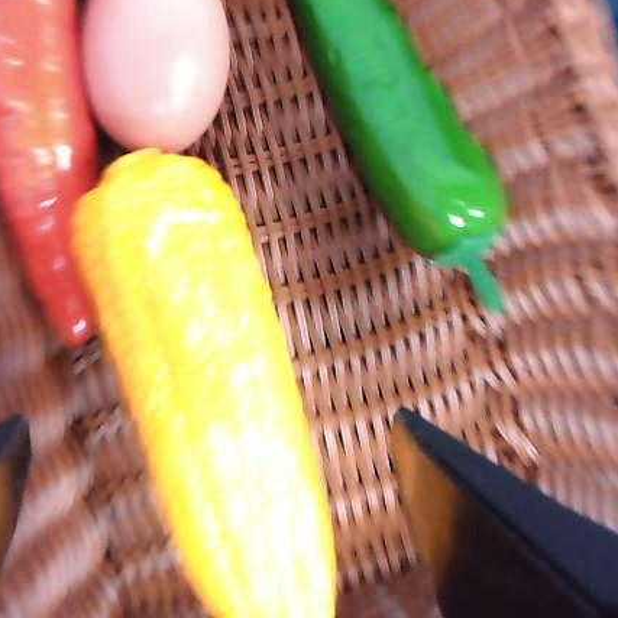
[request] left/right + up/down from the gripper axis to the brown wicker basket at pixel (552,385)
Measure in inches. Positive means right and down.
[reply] [4.0, 1.2]
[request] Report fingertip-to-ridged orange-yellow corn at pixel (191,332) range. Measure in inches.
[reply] 1.8
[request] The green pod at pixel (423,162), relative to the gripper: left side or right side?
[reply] right
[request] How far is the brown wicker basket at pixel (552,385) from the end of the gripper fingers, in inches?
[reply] 5.0
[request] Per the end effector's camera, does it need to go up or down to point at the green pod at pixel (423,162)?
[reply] up
